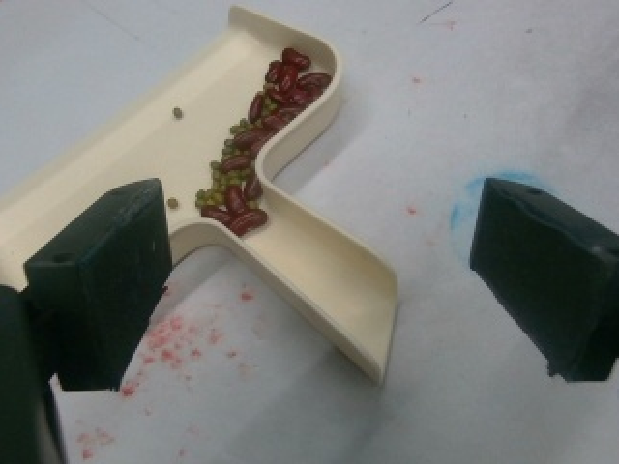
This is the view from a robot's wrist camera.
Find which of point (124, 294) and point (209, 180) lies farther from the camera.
point (209, 180)
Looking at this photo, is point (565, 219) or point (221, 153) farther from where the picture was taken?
point (221, 153)
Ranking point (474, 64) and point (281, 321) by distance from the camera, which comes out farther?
point (474, 64)
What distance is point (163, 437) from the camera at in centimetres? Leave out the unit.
13.2
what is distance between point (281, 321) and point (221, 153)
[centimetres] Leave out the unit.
8.7
